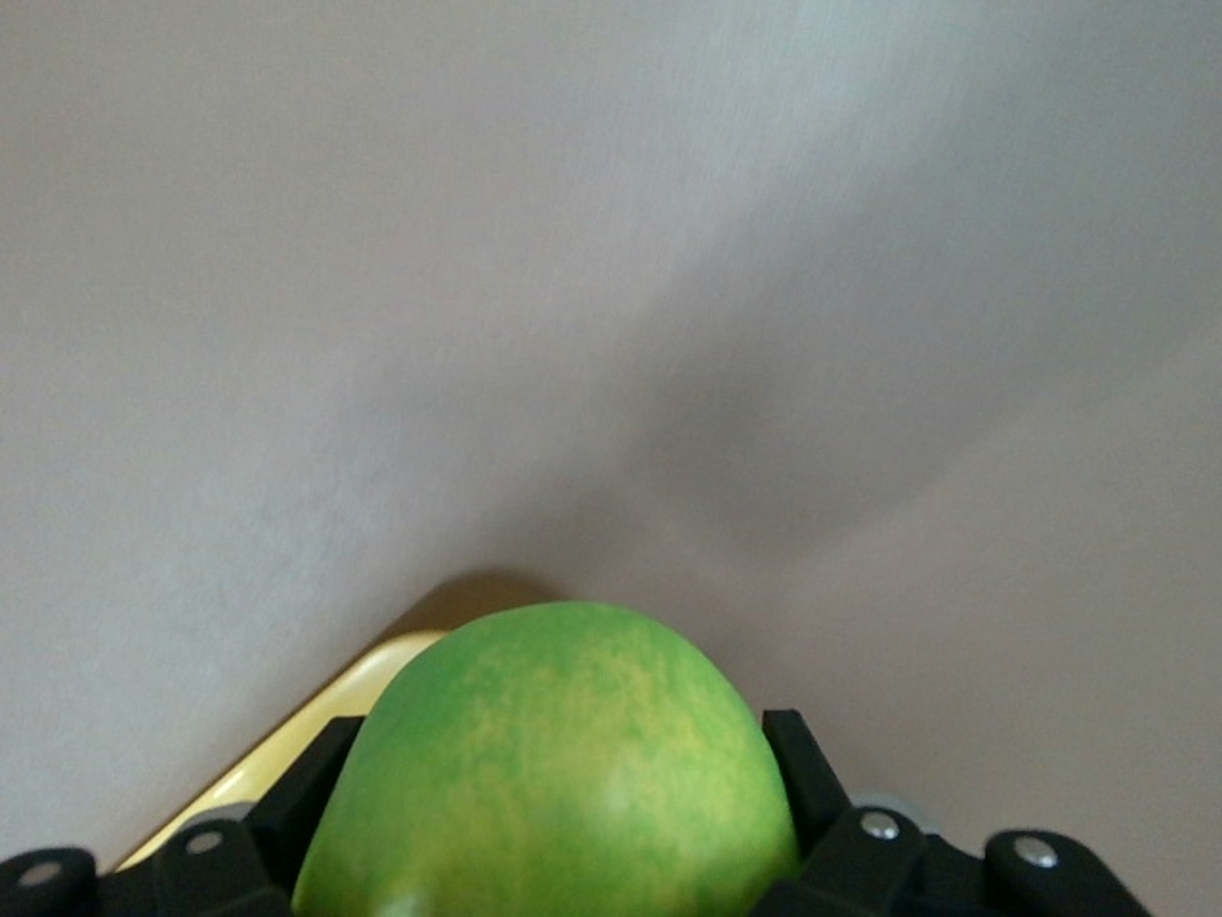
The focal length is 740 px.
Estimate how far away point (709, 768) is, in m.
0.109
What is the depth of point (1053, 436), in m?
0.240
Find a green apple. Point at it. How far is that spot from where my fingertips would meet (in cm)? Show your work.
Where the fingertips would meet: pixel (566, 730), depth ≈ 16.4 cm
Green apple: pixel (562, 759), depth ≈ 10.4 cm
Forward = object depth − fingertip depth = 10.4 − 16.4 = -6.0 cm
Right of the fingertips ≈ 0.3 cm
Down from the fingertips ≈ -1.8 cm
Total distance = √(forward² + right² + down²) = √((-6.0)² + 0.3² + (-1.8)²) = 6.3 cm
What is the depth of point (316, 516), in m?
0.254
